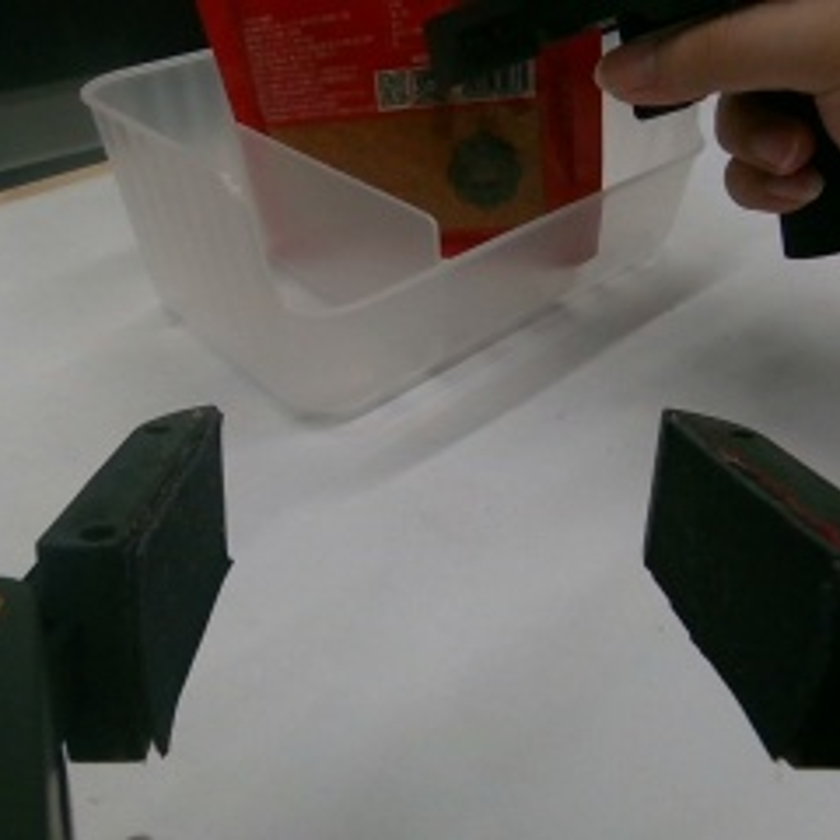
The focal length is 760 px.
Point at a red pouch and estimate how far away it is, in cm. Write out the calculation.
Pixel: (484, 155)
Edges: (253, 127), (600, 127)
Span in the image = 600 - 253 = 347 px
Physical span: about 13.5 cm
Distance from the camera = focal length * physical span / span in the image = 760 * 13.5 / 347 = 29.6 cm
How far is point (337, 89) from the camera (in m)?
0.29
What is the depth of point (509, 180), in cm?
29.6
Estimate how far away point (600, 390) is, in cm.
28.0
